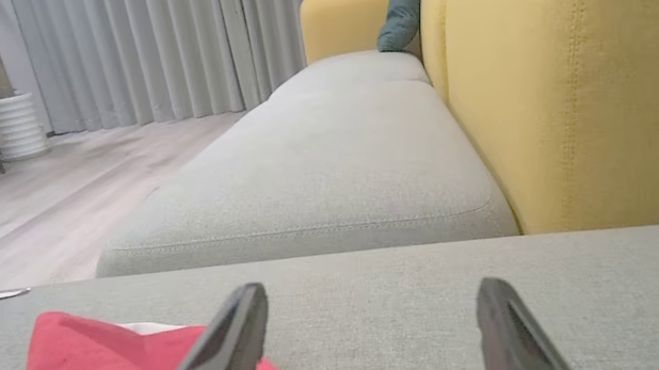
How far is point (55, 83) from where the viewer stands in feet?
13.359

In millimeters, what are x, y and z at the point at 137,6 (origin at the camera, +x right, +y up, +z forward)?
(-1312, 1204, 3874)

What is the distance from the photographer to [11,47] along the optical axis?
381.5 centimetres

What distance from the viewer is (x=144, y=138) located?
3.546 meters

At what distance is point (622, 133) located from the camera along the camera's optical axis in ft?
1.711

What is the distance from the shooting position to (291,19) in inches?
150.85

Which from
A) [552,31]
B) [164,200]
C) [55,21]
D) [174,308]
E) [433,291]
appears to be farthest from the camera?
[55,21]

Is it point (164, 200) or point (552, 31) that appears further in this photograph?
point (164, 200)

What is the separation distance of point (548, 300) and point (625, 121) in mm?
281

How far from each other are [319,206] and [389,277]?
29.4 centimetres

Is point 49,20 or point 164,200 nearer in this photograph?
point 164,200

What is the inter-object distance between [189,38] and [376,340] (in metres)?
3.895

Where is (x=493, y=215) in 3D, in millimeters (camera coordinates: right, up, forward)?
(207, -39, 655)

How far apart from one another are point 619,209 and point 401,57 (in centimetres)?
192.8

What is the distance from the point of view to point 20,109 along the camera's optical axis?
11.094 ft

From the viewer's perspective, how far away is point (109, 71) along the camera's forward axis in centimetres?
401.5

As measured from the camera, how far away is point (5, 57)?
12.262 feet

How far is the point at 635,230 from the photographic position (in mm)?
438

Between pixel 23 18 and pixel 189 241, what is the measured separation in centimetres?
398.3

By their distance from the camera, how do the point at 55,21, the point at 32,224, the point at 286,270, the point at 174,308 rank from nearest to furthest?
the point at 174,308, the point at 286,270, the point at 32,224, the point at 55,21

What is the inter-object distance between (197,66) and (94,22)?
75.1 cm

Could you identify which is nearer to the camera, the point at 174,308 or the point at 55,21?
the point at 174,308

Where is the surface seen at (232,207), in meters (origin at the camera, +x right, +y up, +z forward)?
(-0.128, -0.032, 0.715)
